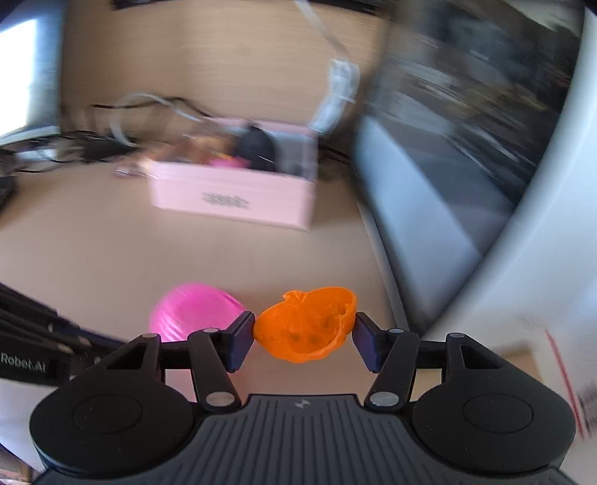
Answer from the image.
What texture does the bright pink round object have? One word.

Ridged

I need the depth offset of pixel <369, 40> relative to pixel <212, 272>, please. Give it in centimeters.

9.4

what's the real distance the spot located at <305, 323> to the pink box located at <231, 196>
Give it in centimeters.

22.1

please estimate depth for pixel <502, 346>
Give it in centimeters.

20.6

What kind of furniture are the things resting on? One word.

Desk

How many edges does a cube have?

A cube has 12 edges.

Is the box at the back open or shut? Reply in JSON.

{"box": "open"}

